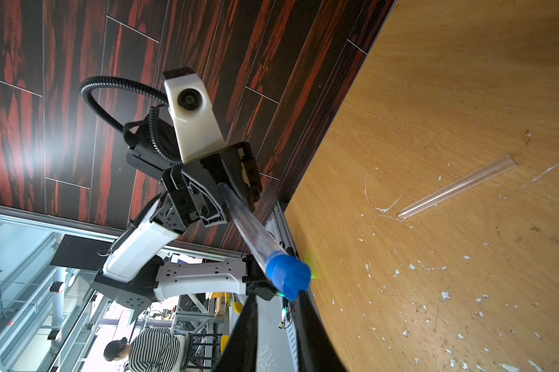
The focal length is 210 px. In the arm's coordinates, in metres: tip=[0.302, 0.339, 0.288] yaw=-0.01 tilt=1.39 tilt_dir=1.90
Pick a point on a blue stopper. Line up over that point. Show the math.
Blue stopper: at (288, 277)
Going straight down, the gripper lands at: (537, 346)
Error right in the image: about 0.005 m, after correcting for the viewing angle (in raw pixels, the point is left of the landing spot)
Error up in the image: about 0.010 m
Image right, in the arm's axes = (cos(yaw), sin(yaw)) = (cos(-0.01), sin(-0.01)) = (1.000, -0.010)
Image up, in the arm's axes = (-sin(yaw), cos(yaw)) = (0.010, 1.000)
Move = error right * image right + error up * image up = 0.005 * (1.000, -0.010) + 0.010 * (0.010, 1.000) = (0.005, 0.010) m
Goal = tip + move = (0.302, 0.339) + (0.005, 0.010) = (0.307, 0.349) m
Distance to move = sqrt(0.005^2 + 0.010^2) = 0.011 m
Lined up already (within 0.02 m)? 0.011 < 0.02, so yes
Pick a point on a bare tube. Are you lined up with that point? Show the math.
Bare tube: at (457, 188)
Going straight down, the gripper lands at: (537, 346)
Error right in the image: about 0.021 m, after correcting for the viewing angle (in raw pixels, the point is left of the landing spot)
Error up in the image: about 0.163 m
Image right, in the arm's axes = (cos(yaw), sin(yaw)) = (cos(-0.01), sin(-0.01)) = (1.000, -0.010)
Image up, in the arm's axes = (-sin(yaw), cos(yaw)) = (0.010, 1.000)
Move = error right * image right + error up * image up = 0.021 * (1.000, -0.010) + 0.163 * (0.010, 1.000) = (0.023, 0.163) m
Goal = tip + move = (0.302, 0.339) + (0.023, 0.163) = (0.325, 0.502) m
Distance to move = sqrt(0.023^2 + 0.163^2) = 0.165 m
Lined up (within 0.02 m)? 0.165 >= 0.02, so no
